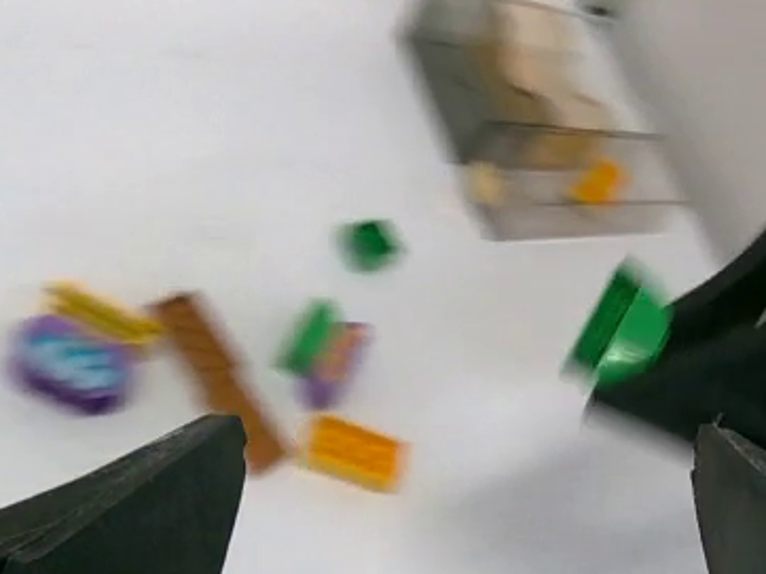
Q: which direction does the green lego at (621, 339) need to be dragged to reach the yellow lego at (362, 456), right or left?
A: left
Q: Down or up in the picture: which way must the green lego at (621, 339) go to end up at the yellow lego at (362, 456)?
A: down
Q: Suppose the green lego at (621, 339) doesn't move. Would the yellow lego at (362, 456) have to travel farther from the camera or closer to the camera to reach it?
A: closer
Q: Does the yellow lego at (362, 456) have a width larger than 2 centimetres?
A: yes
